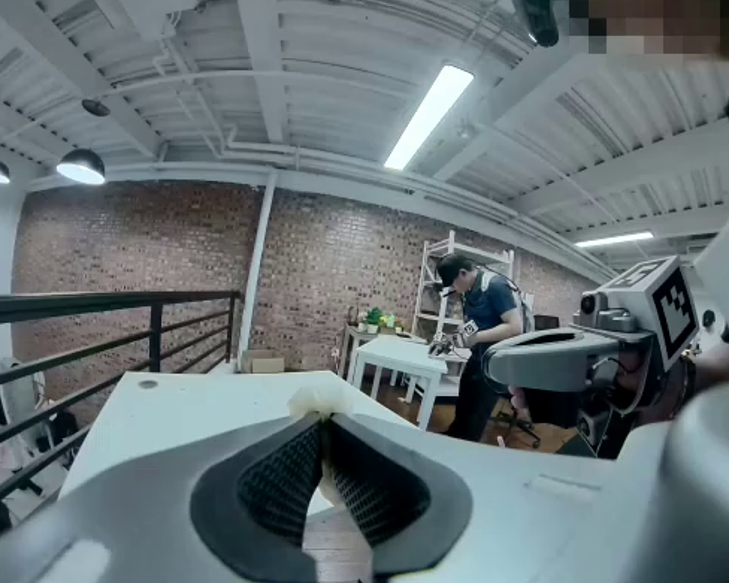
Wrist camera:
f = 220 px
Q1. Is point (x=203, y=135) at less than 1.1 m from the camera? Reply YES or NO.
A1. NO

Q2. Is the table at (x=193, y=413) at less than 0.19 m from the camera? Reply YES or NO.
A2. NO

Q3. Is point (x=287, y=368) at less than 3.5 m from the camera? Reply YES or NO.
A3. YES

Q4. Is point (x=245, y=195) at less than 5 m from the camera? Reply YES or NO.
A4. YES

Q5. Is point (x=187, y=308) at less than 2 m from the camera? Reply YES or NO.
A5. NO

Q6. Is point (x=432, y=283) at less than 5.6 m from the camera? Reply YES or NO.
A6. YES

